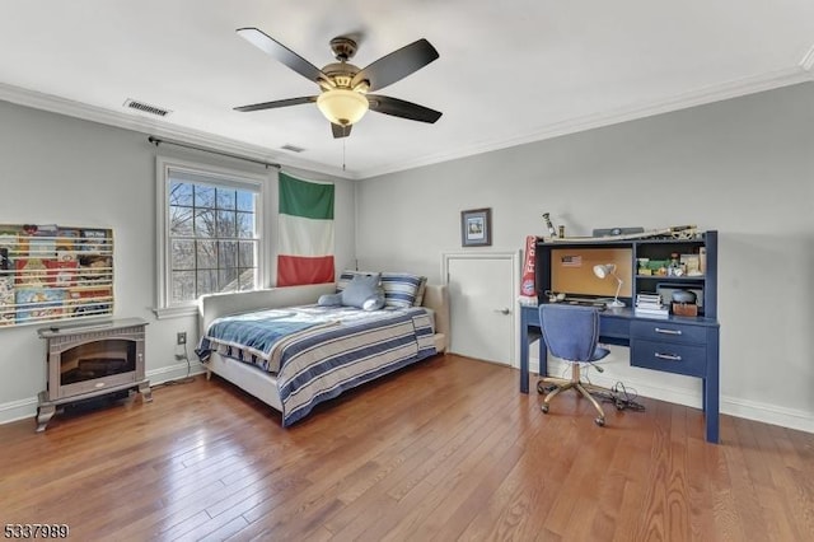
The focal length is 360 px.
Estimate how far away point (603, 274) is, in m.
3.09
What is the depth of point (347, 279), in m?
4.88
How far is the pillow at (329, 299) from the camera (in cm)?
439.1
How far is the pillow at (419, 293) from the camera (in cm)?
432.0
